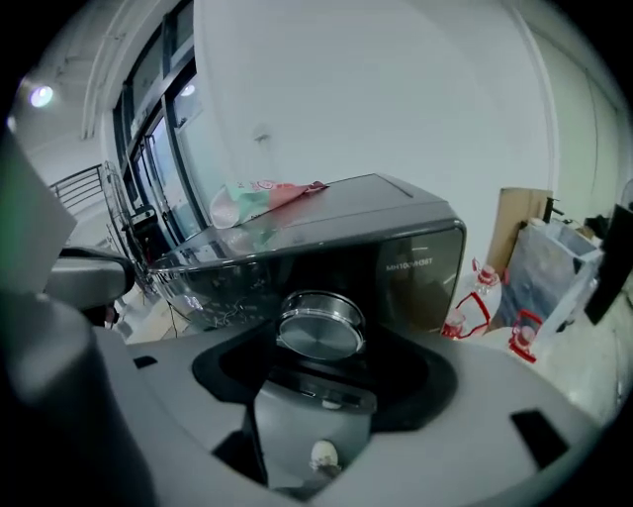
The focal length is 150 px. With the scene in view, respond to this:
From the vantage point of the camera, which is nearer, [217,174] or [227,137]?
[227,137]

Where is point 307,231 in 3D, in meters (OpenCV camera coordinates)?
(-0.011, -0.016, 0.120)

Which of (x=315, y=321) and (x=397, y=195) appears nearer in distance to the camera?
(x=315, y=321)

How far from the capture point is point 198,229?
1623 mm

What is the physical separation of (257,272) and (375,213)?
0.308ft

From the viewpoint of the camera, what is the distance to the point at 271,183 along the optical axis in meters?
0.270

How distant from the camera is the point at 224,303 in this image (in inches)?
5.26

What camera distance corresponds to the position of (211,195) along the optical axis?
1.393 metres

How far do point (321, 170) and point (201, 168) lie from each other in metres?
1.472

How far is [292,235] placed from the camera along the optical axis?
0.119 m

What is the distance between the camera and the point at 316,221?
0.131 metres

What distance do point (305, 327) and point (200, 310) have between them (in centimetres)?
13.9

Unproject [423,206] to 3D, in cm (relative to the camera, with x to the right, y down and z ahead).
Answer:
(7.2, -3.1, 8.9)

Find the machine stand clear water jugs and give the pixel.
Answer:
[474,298]

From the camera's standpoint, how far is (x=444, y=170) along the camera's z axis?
563mm

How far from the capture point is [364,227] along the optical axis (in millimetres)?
86

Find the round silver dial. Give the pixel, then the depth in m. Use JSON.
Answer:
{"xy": [318, 328], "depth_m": 0.086}

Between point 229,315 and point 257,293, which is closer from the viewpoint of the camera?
point 257,293

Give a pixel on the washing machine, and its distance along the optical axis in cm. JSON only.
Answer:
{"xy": [420, 260], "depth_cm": 7.5}

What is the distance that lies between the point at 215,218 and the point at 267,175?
0.672 meters
